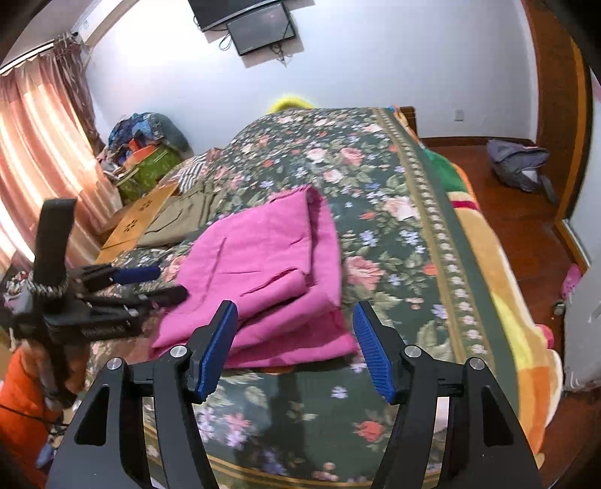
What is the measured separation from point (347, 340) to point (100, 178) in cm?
214.2

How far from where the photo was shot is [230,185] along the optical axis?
1.610 feet

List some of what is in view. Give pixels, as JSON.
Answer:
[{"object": "grey bag", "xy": [518, 166]}]

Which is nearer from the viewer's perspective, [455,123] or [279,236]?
[279,236]

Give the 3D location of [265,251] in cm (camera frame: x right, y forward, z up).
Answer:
(-2.7, 22.1, -0.2)

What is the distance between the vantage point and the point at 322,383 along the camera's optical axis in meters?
0.146

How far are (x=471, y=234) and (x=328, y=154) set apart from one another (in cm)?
30.5

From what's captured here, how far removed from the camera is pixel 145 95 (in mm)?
1312

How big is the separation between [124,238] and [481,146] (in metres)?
2.376

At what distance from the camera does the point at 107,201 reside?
4.599 ft

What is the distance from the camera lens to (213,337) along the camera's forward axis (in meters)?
0.083

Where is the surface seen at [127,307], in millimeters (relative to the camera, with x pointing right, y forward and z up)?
(-128, 142, -45)

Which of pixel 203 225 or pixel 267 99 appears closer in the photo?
pixel 203 225

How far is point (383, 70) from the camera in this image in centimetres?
110.5

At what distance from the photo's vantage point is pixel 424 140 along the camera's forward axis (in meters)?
1.406

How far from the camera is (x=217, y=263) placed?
22.5 centimetres

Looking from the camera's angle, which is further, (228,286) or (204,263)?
(204,263)

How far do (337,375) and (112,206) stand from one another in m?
2.028
